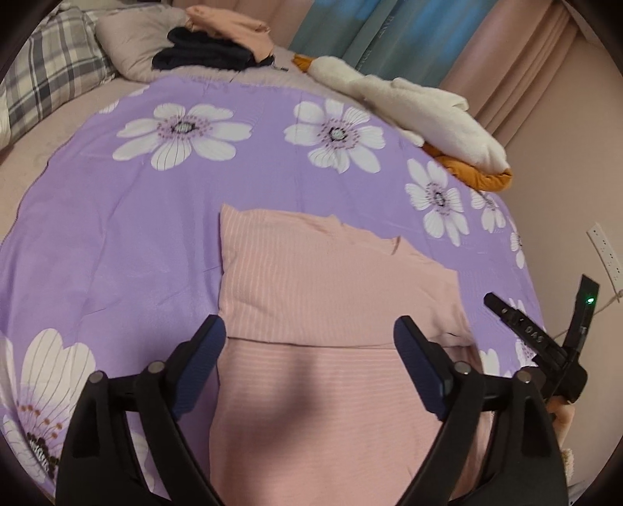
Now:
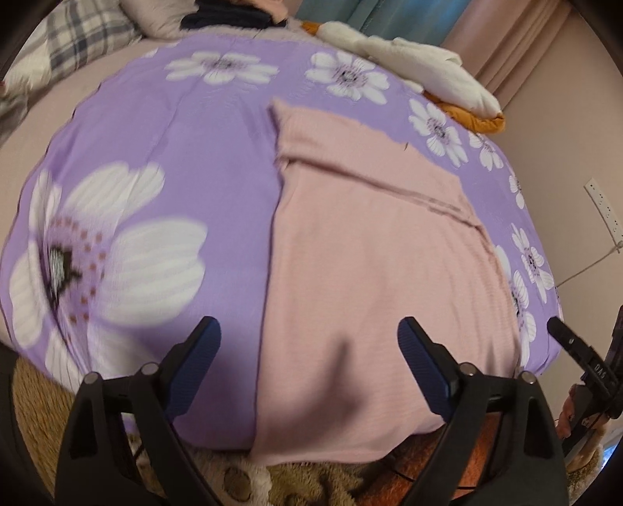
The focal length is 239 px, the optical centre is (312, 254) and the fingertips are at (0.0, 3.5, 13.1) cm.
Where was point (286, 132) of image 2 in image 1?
[229, 287]
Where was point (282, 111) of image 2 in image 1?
[230, 237]
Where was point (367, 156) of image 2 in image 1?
[340, 295]
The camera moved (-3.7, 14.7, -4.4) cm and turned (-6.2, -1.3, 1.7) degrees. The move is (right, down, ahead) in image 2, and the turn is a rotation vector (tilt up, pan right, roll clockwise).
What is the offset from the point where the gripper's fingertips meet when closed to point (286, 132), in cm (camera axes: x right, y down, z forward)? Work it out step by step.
Same point in image 1: (229, 287)
Lens distortion: too large to triangulate
Depth by eye: about 25.1 cm
Right of the camera: about -3.0 cm
Down from the camera: about -14.1 cm
From the fingertips = (right, down, depth) - fingertips = (-3.0, -14.1, 25.1) - (0.0, 3.5, 13.1) = (-3.0, -17.6, 12.0) cm
Would closing now pinch that exact spot? no
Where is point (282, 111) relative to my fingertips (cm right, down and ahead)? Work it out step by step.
Same point in image 1: (230, 237)
Lens distortion: too large to triangulate
Depth by eye: about 27.0 cm
Right of the camera: about -3.9 cm
Down from the camera: about -18.7 cm
From the fingertips = (right, down, depth) - fingertips = (-3.9, -18.7, 27.0) - (0.0, 3.5, 13.1) = (-3.9, -22.2, 13.9) cm
Would closing now pinch that exact spot? no
